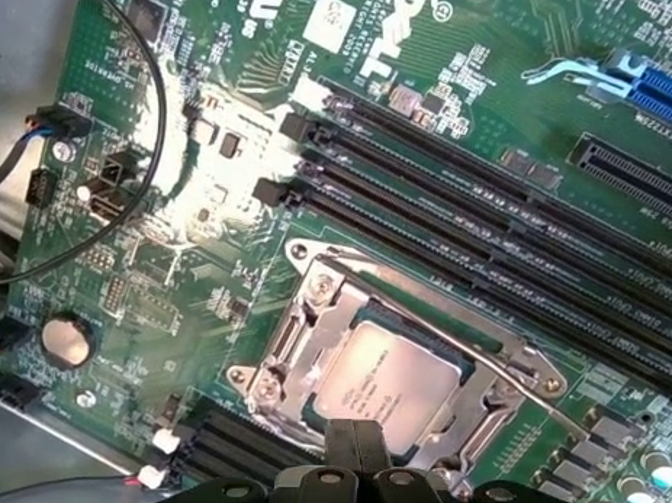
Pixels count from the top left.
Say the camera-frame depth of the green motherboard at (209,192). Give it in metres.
0.191 metres
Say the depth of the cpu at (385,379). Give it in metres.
0.192 metres
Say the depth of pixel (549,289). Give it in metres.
0.177 metres
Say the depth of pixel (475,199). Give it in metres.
0.173 metres
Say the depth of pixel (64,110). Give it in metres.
0.188 metres
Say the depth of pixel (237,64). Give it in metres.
0.177 metres
